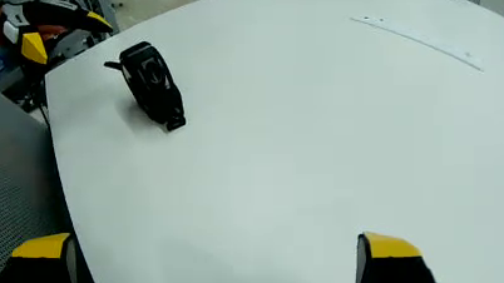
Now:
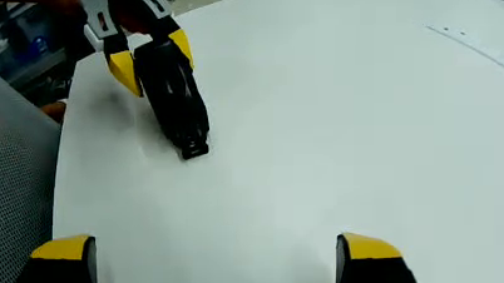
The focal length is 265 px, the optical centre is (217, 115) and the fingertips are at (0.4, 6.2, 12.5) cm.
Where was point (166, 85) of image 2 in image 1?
[152, 76]
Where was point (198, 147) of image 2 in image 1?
[179, 121]
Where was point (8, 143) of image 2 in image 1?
[7, 146]
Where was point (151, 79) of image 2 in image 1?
[137, 75]
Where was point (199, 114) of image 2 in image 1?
[177, 101]
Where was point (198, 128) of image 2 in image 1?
[177, 109]
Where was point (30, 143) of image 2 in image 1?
[26, 145]
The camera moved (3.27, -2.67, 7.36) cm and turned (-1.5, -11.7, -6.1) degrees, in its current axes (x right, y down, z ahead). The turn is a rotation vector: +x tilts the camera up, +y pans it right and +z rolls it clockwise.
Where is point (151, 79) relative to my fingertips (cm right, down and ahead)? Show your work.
Match in image 1: (137, 75)
Lens distortion: small
Corrected for the turn = (137, 75) rotated by (1.5, 11.7, 6.1) degrees = (198, 64)
Parallax in x = 198 - 151 = 47 px
Pixels from centre = 198 - 217 = -19 px
Depth = (focal length * move right - pixels from centre * move ahead) / parallax = (265 * 3.27 - (-19) * 7.36) / 47 = (866.55 - (-139.84)) / 47 = 1006.39 / 47 = 21.4 cm
Right of the camera ~ -5.6 cm
Down from the camera ~ -3.0 cm
From the fingertips = (right, down, depth) - fingertips = (-5.6, -3.0, 21.4) - (0.4, 6.2, 12.5) = (-6.0, -9.2, 8.9) cm
Is that point where the fingertips would close? no
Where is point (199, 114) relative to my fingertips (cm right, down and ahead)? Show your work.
Match in image 1: (177, 101)
Lens distortion: small
Corrected for the turn = (177, 101) rotated by (1.5, 11.7, 6.1) degrees = (233, 93)
Parallax in x = 233 - 199 = 34 px
Pixels from centre = 233 - 217 = 16 px
Depth = (focal length * move right - pixels from centre * move ahead) / parallax = (265 * 3.27 - 16 * 7.36) / 34 = (866.55 - 117.76) / 34 = 748.79 / 34 = 22.0 cm
Right of the camera = (x - centre x) * depth / focal length = (199 - 217) * 22.0 / 265 = -1.5 cm
Down from the camera = (y - centre y) * depth / focal length = (114 - 115) * 22.0 / 265 = -0.1 cm
From the fingertips = (right, down, depth) - fingertips = (-1.5, -0.1, 22.0) - (0.4, 6.2, 12.5) = (-1.9, -6.3, 9.5) cm
Is that point where the fingertips would close? no
